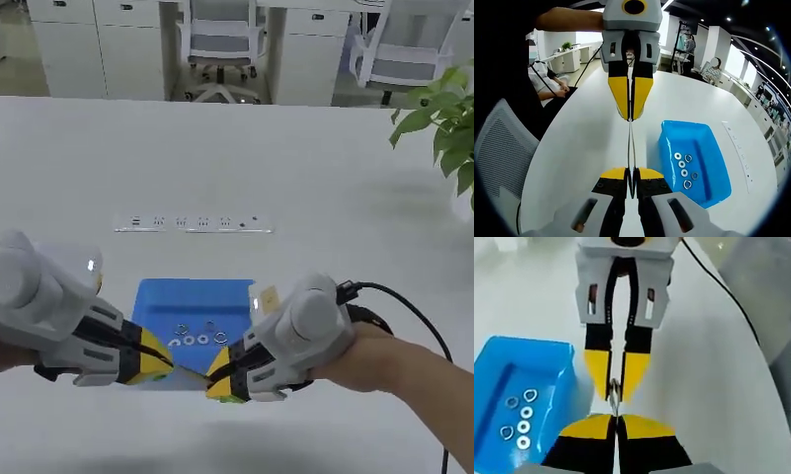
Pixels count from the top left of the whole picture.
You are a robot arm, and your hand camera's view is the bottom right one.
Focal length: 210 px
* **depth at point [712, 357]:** 11.6 in
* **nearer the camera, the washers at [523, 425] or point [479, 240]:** The washers at [523, 425]
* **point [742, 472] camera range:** 7.4 in
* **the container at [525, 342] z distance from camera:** 9.4 in
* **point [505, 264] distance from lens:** 19.4 in
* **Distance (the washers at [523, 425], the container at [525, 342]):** 4.0 in
